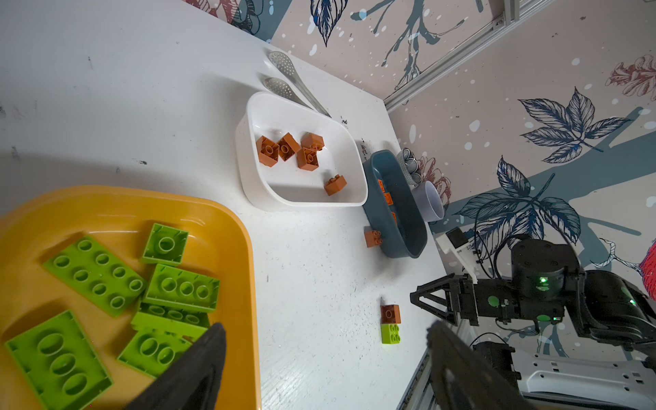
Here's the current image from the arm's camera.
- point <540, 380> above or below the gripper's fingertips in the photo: below
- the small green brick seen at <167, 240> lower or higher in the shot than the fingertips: higher
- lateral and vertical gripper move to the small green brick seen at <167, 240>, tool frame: left: 153 millimeters and down: 46 millimeters
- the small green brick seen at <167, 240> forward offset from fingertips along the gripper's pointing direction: 126 millimeters
